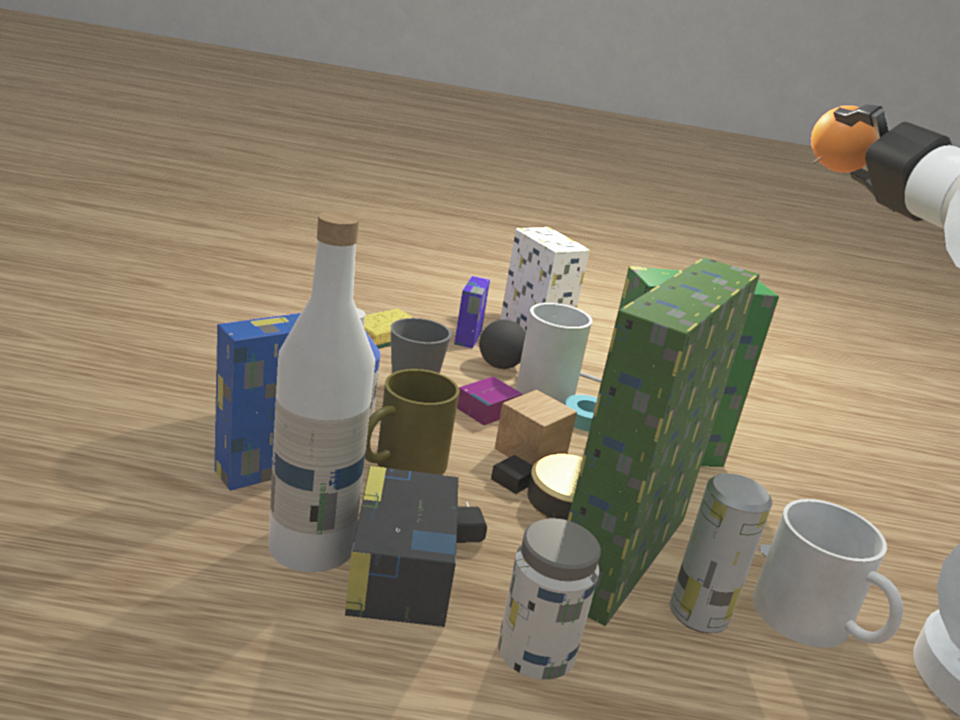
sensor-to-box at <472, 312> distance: 115.5 cm
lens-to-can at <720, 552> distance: 68.0 cm
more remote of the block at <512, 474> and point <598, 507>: the block at <512, 474>
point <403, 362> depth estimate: 98.5 cm
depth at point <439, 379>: 88.5 cm
